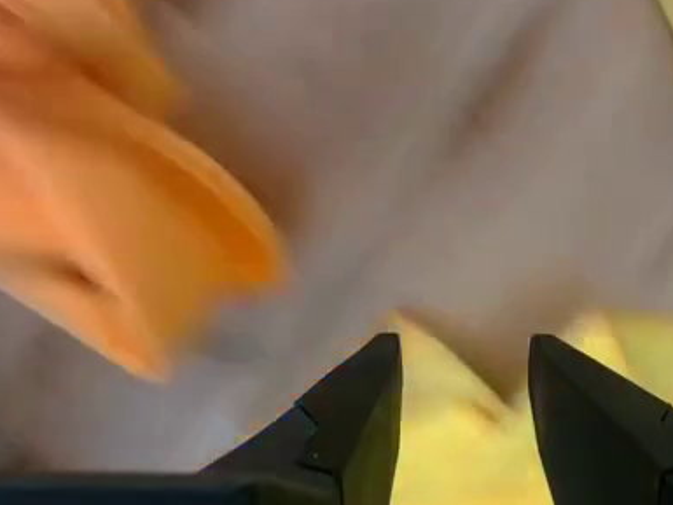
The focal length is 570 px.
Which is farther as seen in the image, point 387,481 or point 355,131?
point 355,131

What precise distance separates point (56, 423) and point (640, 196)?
0.867ft

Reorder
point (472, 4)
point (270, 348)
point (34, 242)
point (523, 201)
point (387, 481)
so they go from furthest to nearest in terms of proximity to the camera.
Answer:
1. point (270, 348)
2. point (523, 201)
3. point (472, 4)
4. point (34, 242)
5. point (387, 481)

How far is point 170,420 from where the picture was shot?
259 millimetres

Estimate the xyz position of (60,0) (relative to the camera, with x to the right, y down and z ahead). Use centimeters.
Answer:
(-7.3, -6.8, 16.6)

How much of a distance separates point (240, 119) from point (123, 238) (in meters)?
0.066

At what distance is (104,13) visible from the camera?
182mm

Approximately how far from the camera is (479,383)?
21.7 centimetres

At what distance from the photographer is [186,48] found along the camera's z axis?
20.6cm

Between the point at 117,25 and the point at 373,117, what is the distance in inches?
3.36

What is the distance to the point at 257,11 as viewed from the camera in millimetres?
199

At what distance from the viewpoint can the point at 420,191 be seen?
0.213 meters

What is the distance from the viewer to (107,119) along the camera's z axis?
171mm

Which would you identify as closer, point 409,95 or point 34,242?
point 34,242

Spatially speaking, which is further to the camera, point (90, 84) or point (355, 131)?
point (355, 131)

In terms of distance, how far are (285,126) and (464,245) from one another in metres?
0.080

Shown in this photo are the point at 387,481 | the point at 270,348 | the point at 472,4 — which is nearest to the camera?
the point at 387,481

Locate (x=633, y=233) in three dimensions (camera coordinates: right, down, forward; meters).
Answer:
(0.117, -0.008, 0.209)

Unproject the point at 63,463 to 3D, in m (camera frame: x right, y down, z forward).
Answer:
(-0.121, 0.096, 0.273)

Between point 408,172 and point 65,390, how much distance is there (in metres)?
0.174

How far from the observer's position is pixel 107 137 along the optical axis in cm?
17.1

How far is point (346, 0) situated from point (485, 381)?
0.521 ft

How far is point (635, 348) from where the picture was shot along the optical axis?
22.2cm
